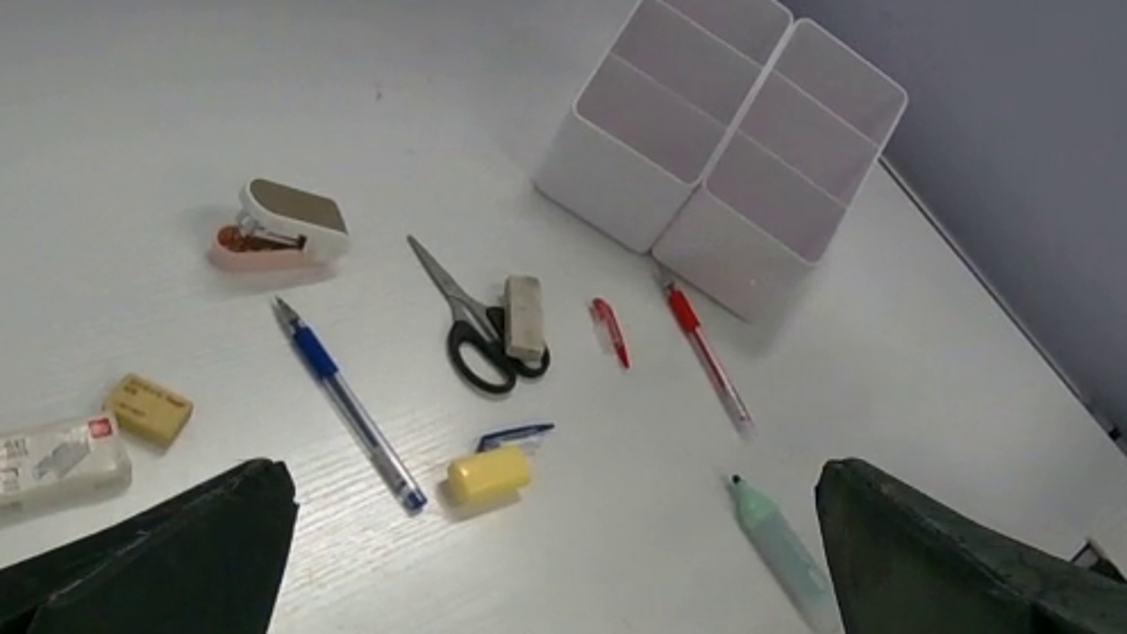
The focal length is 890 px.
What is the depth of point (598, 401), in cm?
52.5
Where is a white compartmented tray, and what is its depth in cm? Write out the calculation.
Location: (639, 137)
Opposite edges: (602, 60), (722, 136)
Apparent size = √((722 - 602)² + (136 - 60)²) = 142 px
Physical size ≈ 9.2 cm
Depth = focal length × physical size / apparent size = 890 × 9.2 / 142 = 57.7 cm
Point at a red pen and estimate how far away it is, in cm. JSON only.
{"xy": [680, 303], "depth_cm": 59.2}
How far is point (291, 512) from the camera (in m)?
0.15
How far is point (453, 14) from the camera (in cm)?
66.7
